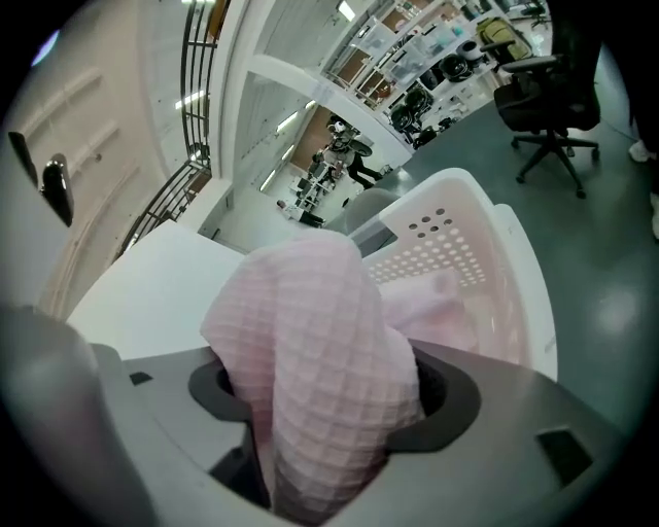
camera-to-surface at 246,197 distance: 4.20 m
camera-to-surface at 395,162 distance: 1.84 m
distance camera to the surface at 367,227: 0.18 m
the surface at 397,130 distance to camera: 1.49 m
point-to-point distance the surface at 390,125–the surface at 246,197: 4.22 m
direct distance the surface at 233,166–the surface at 367,227: 3.49 m
Distance (the surface at 397,130, the surface at 395,162): 0.43 m
deeper object, the surface at 233,166 vs the surface at 425,259: The surface at 233,166
